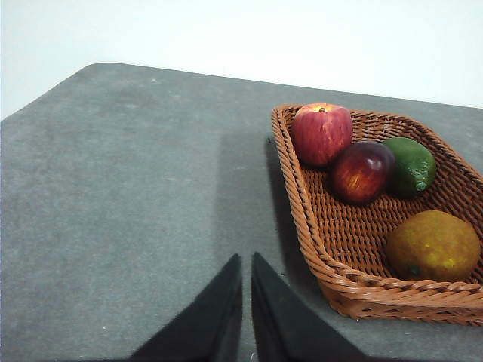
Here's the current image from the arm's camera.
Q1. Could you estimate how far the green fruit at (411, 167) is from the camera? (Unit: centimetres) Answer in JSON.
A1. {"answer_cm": 34.9}

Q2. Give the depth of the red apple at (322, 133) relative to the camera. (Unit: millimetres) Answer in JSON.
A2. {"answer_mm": 370}

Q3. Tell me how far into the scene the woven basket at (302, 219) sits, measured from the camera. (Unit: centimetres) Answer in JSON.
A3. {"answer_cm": 24.1}

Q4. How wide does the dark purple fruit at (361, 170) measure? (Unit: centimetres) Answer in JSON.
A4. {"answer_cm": 6.8}

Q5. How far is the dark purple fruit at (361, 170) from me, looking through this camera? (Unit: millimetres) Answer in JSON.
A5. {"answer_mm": 328}

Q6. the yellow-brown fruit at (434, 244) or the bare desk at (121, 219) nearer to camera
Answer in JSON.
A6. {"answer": "yellow-brown fruit"}

